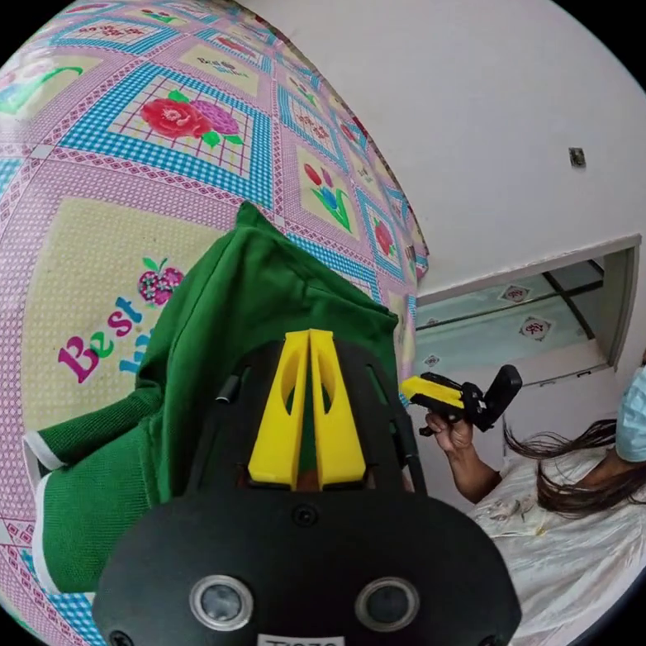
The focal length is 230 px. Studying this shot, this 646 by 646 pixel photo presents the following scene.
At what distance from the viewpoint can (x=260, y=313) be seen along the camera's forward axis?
0.667ft

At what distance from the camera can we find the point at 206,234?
0.20m

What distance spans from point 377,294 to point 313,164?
1.006 feet

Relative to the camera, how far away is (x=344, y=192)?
0.51 metres

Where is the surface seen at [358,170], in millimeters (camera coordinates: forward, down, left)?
(667, -496, -118)

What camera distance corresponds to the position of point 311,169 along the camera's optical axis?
1.338 ft

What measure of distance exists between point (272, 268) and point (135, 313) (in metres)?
0.13

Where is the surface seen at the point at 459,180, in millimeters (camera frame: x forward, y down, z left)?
(871, -671, -640)

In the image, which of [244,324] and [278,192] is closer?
[244,324]

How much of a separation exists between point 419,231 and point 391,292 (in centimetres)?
73.8

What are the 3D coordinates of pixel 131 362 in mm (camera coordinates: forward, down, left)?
(119, 24, 124)

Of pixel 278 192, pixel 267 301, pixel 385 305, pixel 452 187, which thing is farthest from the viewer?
pixel 452 187

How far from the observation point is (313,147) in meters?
0.45

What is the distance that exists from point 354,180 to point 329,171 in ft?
0.56

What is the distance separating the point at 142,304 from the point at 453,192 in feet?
4.10

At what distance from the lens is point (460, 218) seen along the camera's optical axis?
99.3 centimetres

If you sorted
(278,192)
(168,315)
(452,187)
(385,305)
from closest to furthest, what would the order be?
(168,315) < (278,192) < (385,305) < (452,187)

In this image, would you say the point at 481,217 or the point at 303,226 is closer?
the point at 303,226

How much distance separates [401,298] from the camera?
65.6 centimetres

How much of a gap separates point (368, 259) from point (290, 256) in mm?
298

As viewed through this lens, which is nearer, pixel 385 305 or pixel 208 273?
pixel 208 273

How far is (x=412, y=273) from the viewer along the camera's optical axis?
0.90 meters

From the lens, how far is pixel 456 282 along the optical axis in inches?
47.78
